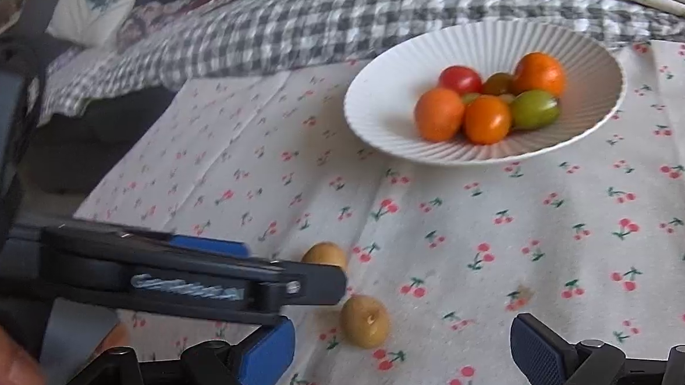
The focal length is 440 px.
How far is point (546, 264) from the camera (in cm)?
23.0
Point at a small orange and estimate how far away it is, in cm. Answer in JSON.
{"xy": [536, 71], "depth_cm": 29.3}
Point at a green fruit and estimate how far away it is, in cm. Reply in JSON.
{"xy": [533, 110], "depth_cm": 27.8}
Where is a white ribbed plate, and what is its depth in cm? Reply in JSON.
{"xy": [384, 92], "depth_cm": 35.3}
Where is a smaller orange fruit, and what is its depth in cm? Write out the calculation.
Position in the image: (488, 118)
Endpoints: (464, 120), (511, 120)
Span in pixels = 511 − 464 = 47 px
Actual span ≈ 3.2 cm
Distance = focal length × actual span ÷ span in pixels = 440 × 3.2 ÷ 47 = 30.0 cm
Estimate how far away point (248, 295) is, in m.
0.15
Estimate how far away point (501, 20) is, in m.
0.40
